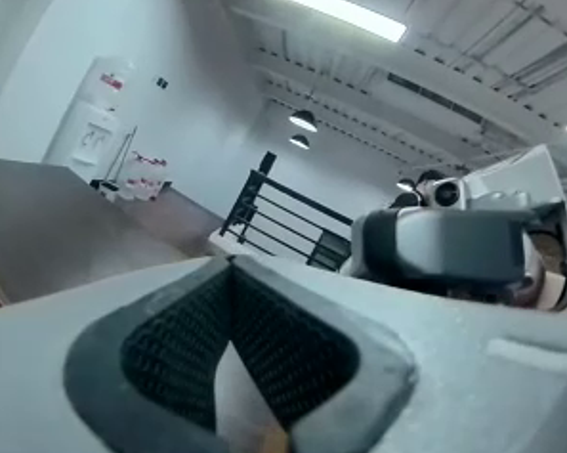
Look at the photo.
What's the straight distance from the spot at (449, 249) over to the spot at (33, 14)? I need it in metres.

They're about 1.871 metres apart.

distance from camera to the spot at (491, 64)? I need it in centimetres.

Its depth is about 239.8 centimetres.

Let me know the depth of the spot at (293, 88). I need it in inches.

The spot at (293, 88) sits about 182.1 inches away.

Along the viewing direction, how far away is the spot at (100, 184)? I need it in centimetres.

Around 231.7 centimetres.

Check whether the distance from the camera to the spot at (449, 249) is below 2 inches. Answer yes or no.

no

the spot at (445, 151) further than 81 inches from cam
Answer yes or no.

yes

